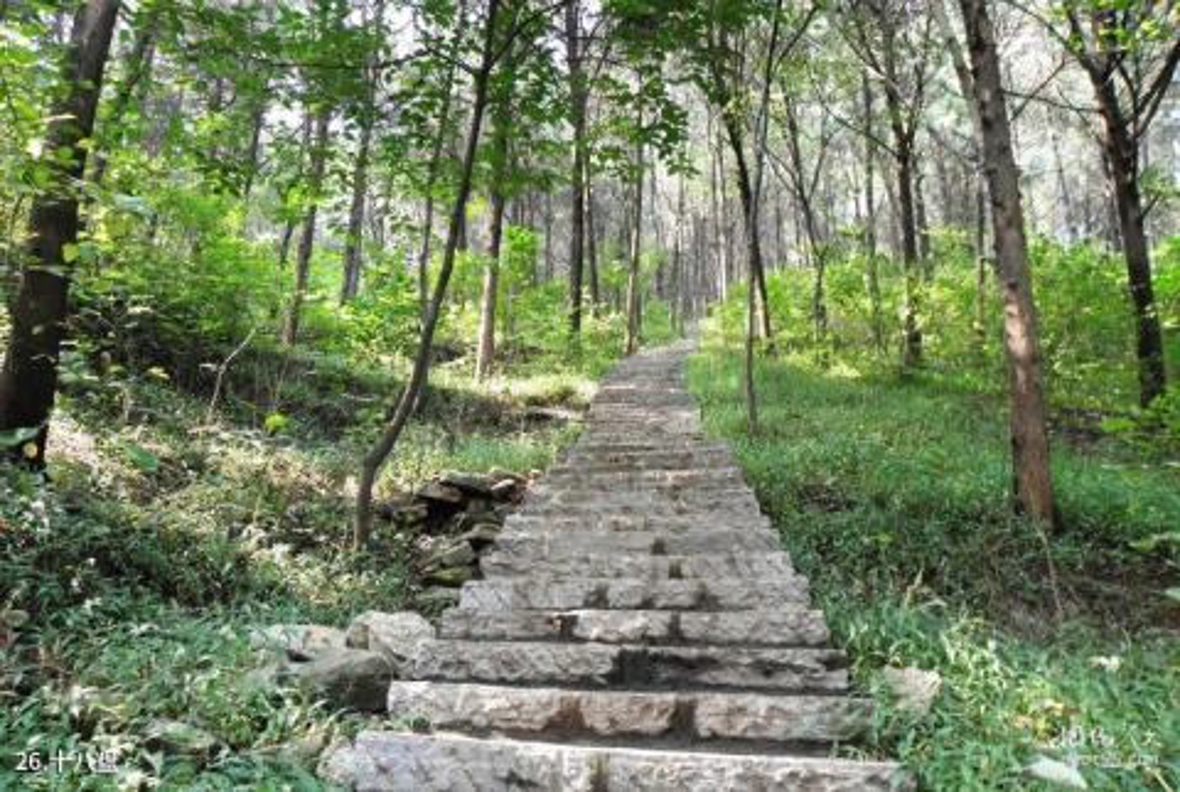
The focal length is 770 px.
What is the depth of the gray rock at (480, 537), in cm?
592.6
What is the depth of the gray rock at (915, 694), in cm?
335.9
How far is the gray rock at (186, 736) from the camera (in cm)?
298.0
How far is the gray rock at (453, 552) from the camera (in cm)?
571.9
